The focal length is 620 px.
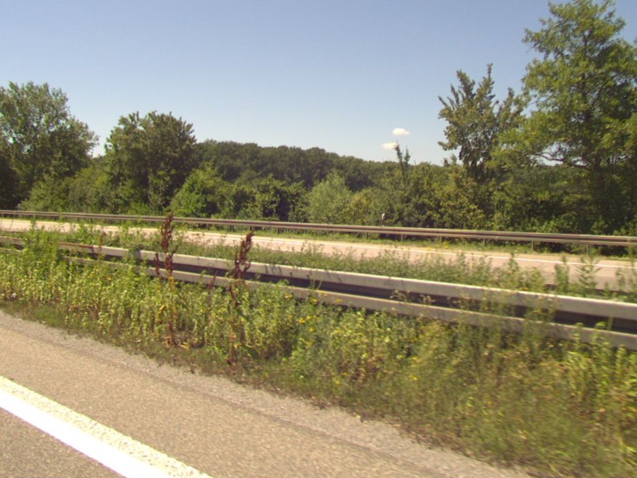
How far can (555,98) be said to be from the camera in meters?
23.7

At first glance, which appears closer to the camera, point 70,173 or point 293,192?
point 293,192

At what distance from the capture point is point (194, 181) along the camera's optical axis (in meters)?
42.2

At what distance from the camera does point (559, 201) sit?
2569 centimetres

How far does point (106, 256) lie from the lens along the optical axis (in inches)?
318

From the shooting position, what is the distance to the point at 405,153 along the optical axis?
98.0 ft

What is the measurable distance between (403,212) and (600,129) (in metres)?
9.06

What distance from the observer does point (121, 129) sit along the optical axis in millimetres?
47041

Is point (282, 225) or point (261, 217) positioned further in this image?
point (261, 217)

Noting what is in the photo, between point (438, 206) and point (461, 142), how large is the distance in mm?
4165

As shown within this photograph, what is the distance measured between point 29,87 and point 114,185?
21452 millimetres

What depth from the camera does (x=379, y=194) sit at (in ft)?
104

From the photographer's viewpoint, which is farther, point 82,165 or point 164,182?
point 82,165

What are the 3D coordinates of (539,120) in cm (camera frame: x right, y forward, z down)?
(853, 2404, -450)

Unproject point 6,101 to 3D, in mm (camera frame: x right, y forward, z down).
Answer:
(-31378, 59628, -13390)

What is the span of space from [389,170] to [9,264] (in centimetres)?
2340

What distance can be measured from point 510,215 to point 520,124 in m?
6.55

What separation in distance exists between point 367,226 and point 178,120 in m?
21.8

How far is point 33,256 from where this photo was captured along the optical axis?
9.31 m

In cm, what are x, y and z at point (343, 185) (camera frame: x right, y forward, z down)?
(150, 3696, -312)

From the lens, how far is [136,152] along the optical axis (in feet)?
153

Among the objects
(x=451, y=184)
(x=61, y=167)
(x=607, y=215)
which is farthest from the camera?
(x=61, y=167)

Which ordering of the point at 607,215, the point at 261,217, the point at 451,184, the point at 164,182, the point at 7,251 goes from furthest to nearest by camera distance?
the point at 164,182 → the point at 261,217 → the point at 451,184 → the point at 607,215 → the point at 7,251
